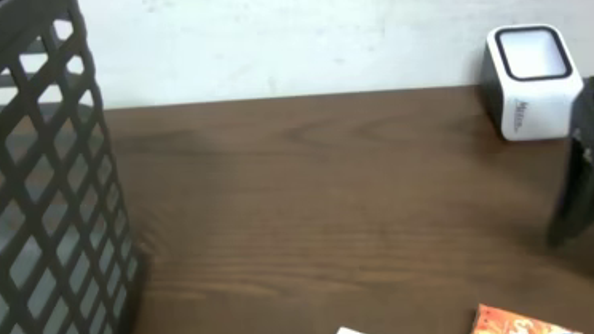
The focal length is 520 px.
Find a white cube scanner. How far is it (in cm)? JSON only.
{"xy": [529, 79], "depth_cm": 54.1}
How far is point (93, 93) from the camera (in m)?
0.319
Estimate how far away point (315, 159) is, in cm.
57.1
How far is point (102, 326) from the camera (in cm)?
33.9
